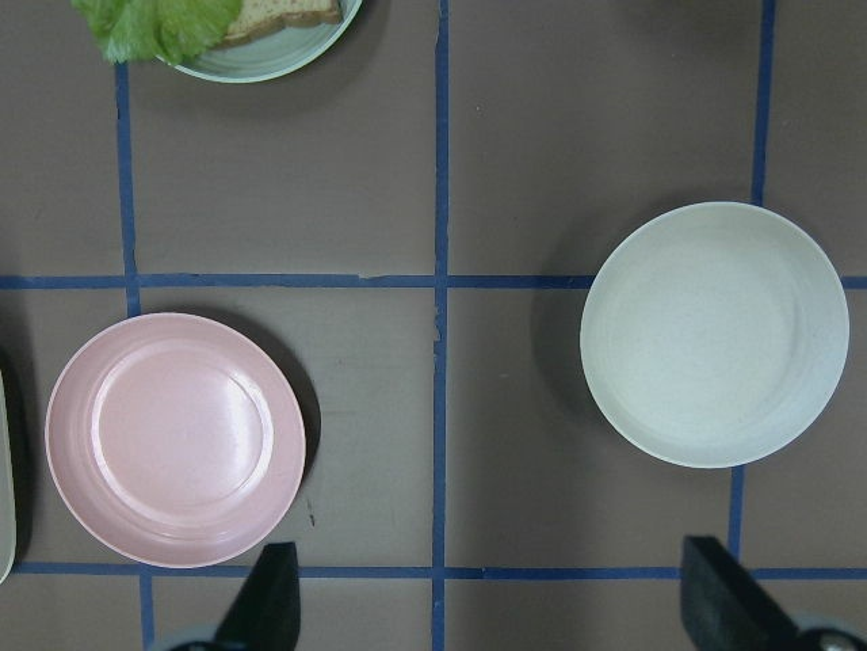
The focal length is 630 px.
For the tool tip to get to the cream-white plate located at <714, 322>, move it 202 mm to the right, 24 mm up and 337 mm forward.
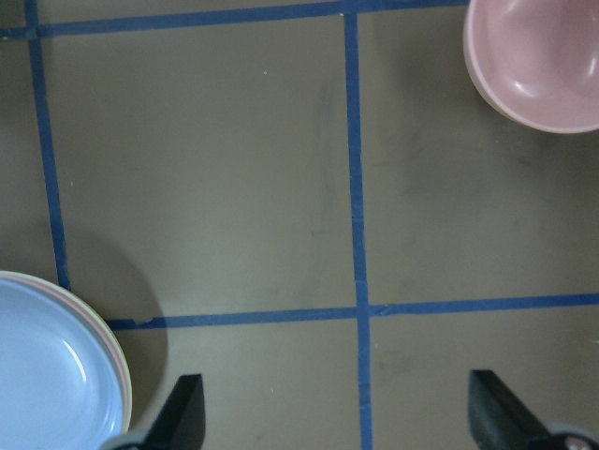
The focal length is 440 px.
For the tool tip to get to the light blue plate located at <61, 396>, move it 217 mm to the left, 110 mm down and 197 mm forward.
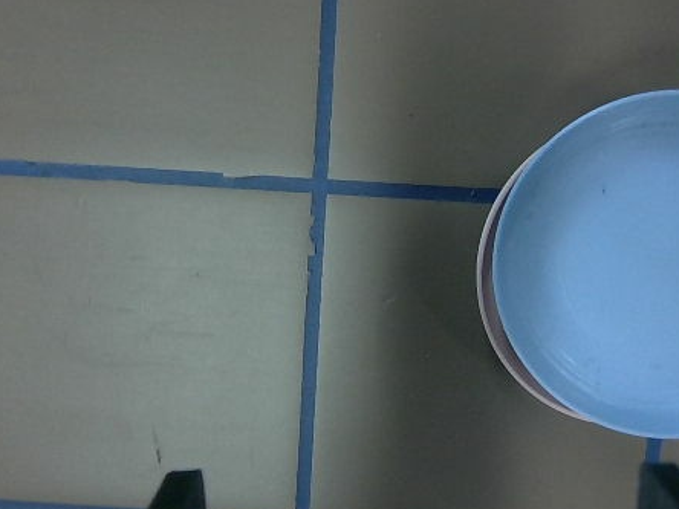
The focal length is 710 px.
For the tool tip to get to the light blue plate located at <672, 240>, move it 189 mm to the right, 15 mm up and 311 mm forward.
